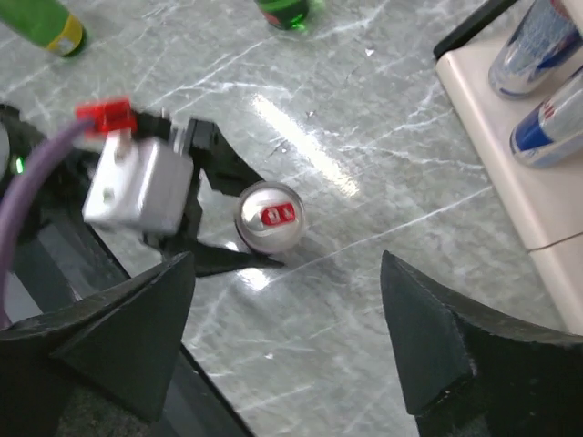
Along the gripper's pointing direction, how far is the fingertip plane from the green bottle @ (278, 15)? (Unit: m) 0.384m
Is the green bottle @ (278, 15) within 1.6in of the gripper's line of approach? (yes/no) no
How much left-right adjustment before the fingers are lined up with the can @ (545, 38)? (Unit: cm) right: 20.1cm
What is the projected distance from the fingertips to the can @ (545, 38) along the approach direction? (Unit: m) 0.211m
